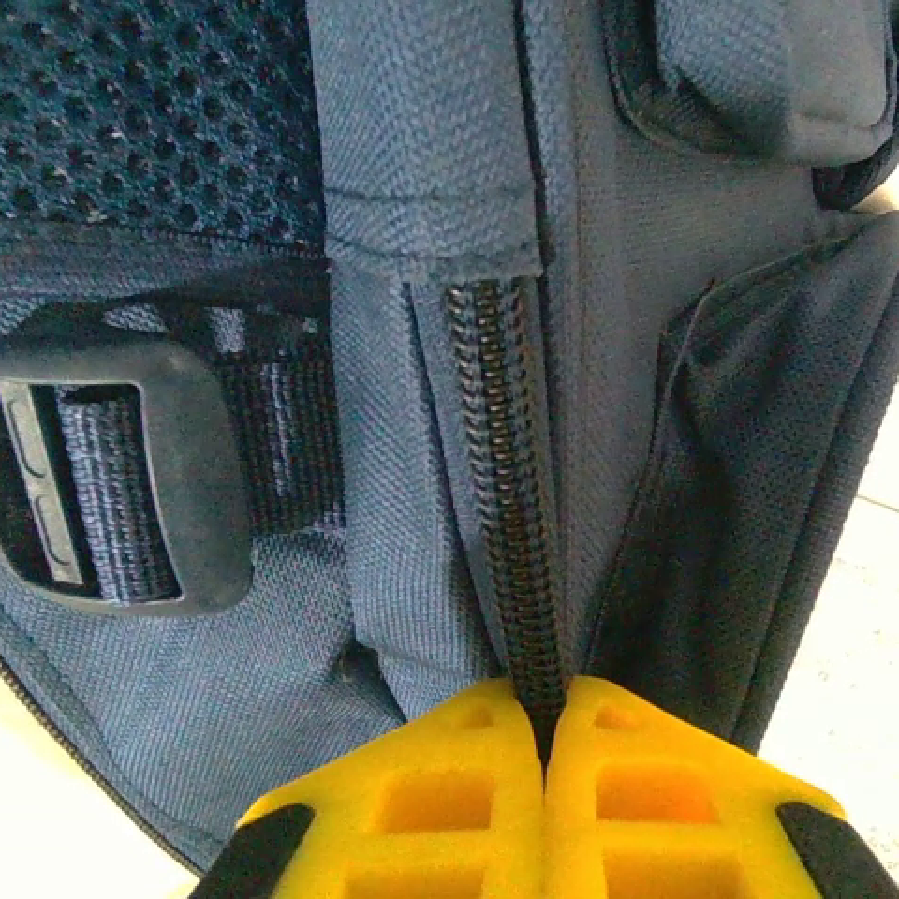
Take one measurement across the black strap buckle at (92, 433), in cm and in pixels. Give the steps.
Actual size: about 3.2 cm
Endpoints: (81, 334), (113, 613)
Size in pixels = sqrt((113 - 81)^2 + (613 - 334)^2) = 281 px
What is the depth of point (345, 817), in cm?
6.1
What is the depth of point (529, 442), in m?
0.076
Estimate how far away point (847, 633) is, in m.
0.741
